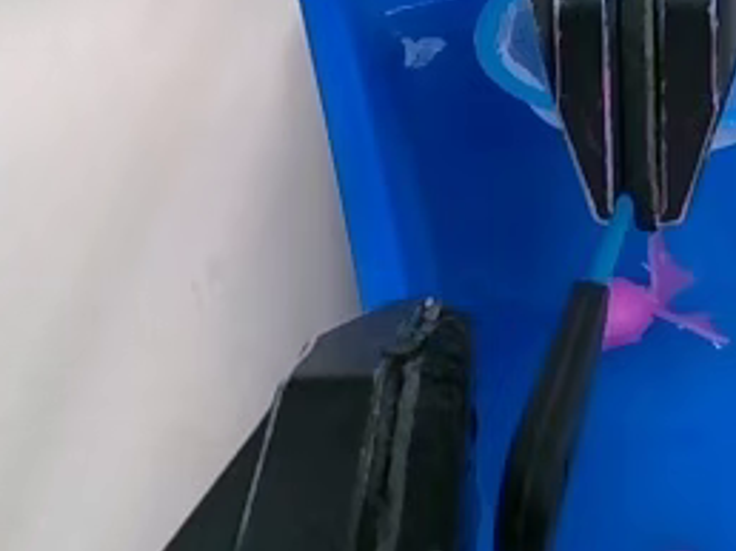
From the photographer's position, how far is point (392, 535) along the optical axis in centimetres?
6.6

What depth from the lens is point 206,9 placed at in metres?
0.345

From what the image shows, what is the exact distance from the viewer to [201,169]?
0.323 meters

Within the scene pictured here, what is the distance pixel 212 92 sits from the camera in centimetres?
33.2

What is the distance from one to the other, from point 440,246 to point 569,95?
6.50 inches

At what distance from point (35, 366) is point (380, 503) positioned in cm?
25.8

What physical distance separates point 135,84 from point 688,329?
178mm

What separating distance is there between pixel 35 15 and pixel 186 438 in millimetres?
148

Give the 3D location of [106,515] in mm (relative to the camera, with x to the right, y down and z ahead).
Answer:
(-63, 58, 290)

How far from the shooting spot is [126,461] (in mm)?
294

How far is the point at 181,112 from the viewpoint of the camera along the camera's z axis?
332 mm

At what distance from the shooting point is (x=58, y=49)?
1.153ft

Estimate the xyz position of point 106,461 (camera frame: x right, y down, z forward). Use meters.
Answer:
(-0.064, 0.046, 0.296)

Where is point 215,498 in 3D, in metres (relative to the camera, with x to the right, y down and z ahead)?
(-0.009, 0.013, 0.070)

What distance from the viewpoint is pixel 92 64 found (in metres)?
0.347

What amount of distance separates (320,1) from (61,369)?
120 millimetres

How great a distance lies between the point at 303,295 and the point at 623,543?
0.106 m

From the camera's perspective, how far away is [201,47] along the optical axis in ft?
1.115
